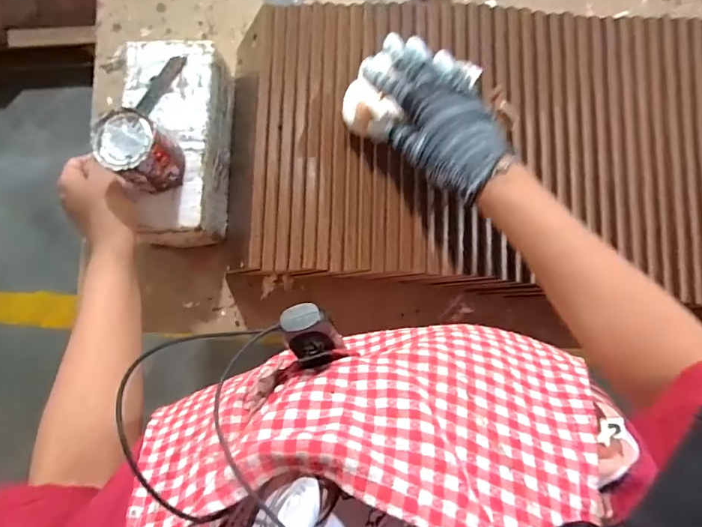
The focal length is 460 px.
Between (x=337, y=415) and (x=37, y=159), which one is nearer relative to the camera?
(x=337, y=415)

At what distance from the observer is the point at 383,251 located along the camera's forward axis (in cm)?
48.1

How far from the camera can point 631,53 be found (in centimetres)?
50.0

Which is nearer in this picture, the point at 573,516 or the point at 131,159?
the point at 573,516

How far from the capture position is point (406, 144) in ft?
1.482

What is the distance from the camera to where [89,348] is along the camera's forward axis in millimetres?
399

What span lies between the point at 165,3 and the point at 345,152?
37.2 centimetres

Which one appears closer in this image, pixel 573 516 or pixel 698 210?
pixel 573 516

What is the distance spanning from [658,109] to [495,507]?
0.481m

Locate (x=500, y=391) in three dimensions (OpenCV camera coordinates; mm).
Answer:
(70, 60, 221)

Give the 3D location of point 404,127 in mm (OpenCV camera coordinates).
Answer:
(52, -132, 451)

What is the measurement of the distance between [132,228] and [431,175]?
1.023 feet

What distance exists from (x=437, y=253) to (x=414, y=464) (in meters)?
0.316

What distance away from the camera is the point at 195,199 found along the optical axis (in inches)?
20.01

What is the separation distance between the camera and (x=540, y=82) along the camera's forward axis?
0.496 m

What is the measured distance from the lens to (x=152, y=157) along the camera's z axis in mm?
444

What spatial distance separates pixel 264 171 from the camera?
19.66 inches

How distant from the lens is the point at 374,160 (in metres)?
0.492

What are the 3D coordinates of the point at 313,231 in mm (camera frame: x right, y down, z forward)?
(-40, -34, 490)

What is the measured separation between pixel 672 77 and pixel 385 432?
0.516 m

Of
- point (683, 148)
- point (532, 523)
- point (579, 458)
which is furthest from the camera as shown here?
point (683, 148)

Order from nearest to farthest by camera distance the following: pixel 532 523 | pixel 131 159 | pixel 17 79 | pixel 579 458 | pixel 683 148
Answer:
pixel 532 523 → pixel 579 458 → pixel 131 159 → pixel 683 148 → pixel 17 79

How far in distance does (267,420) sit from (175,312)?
441 mm
